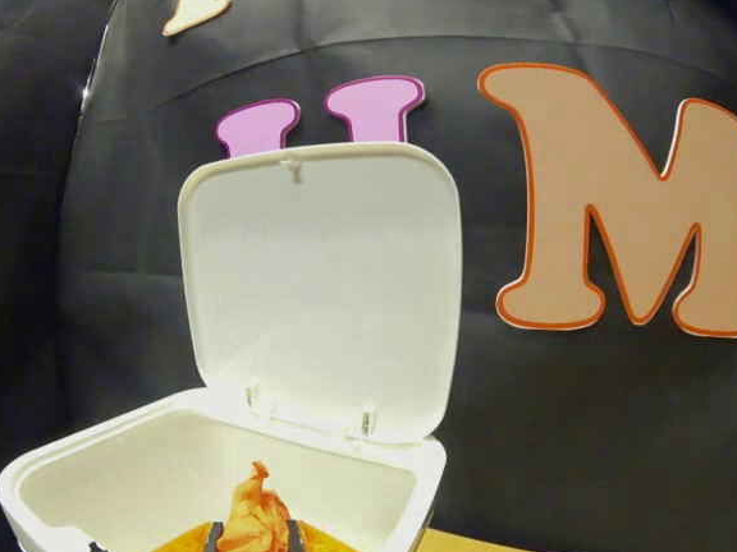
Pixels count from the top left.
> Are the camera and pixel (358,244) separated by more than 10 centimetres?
yes
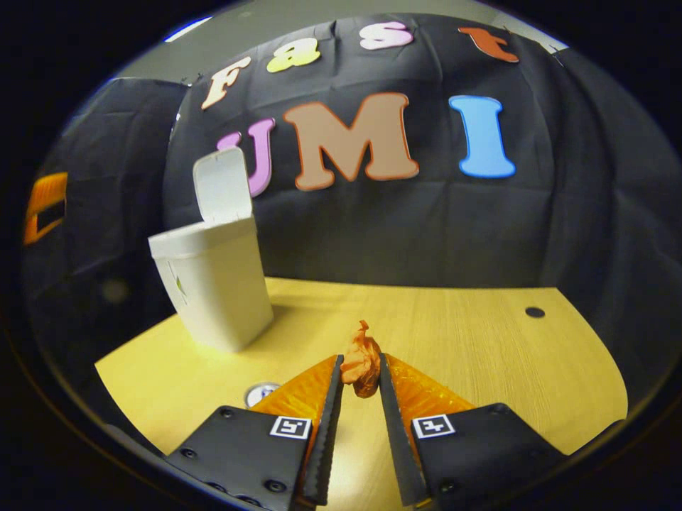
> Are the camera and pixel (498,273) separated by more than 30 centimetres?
yes
